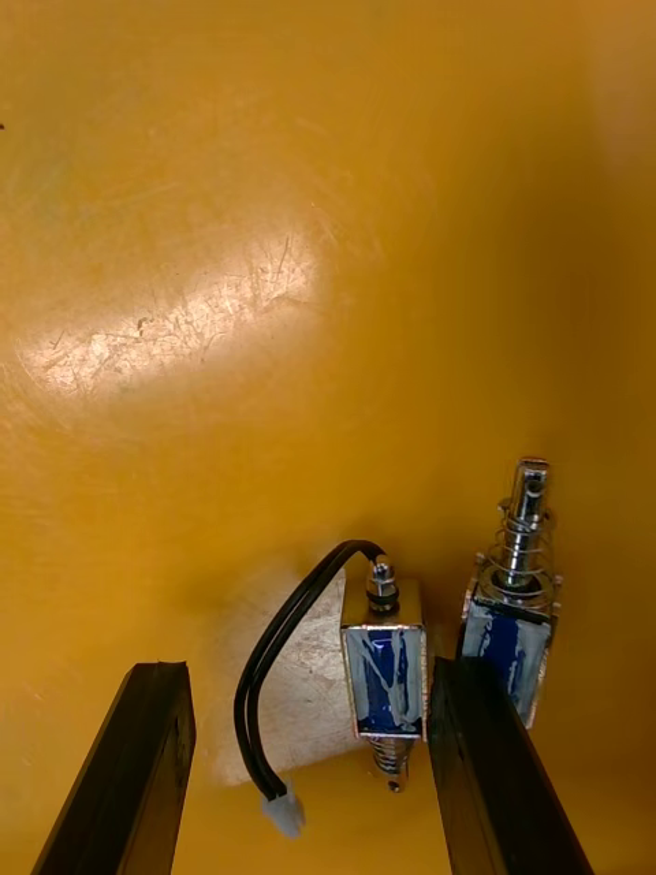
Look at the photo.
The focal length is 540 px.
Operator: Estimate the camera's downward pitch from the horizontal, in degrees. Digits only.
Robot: 74
